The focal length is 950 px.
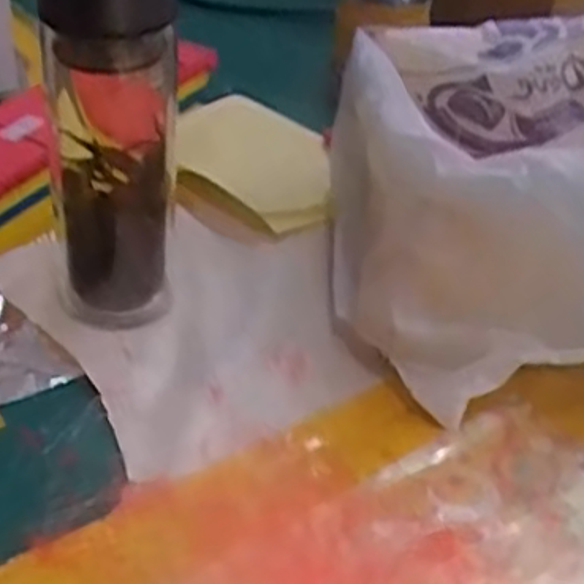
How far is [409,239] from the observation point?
1.620 ft

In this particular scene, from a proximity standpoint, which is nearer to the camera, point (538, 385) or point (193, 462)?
point (193, 462)

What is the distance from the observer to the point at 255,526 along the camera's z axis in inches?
17.15

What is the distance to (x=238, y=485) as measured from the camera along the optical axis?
457mm

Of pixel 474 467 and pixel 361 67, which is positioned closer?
pixel 474 467

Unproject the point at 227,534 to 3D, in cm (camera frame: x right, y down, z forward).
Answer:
(-2.9, 11.1, 43.0)

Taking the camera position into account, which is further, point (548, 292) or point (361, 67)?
point (361, 67)

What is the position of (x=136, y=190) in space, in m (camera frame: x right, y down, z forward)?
(-0.092, -0.059, 0.567)

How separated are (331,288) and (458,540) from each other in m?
0.20

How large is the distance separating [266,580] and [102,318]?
0.781ft

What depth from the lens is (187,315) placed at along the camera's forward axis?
58.0cm

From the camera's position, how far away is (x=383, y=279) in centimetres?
51.6

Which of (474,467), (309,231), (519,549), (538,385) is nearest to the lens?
(519,549)

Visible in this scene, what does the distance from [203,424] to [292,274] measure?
0.15 metres

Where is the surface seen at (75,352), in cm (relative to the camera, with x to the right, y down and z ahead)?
(-12.9, 3.5, 55.9)

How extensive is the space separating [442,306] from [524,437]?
8.6 centimetres

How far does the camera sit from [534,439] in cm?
51.9

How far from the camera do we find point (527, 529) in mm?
459

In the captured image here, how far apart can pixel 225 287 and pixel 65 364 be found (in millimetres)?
116

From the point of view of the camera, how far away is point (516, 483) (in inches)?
19.24

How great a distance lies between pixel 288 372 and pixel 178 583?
0.558ft

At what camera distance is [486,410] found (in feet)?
1.74

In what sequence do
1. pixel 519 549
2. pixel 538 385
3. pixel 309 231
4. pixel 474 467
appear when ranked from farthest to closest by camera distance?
pixel 309 231, pixel 538 385, pixel 474 467, pixel 519 549
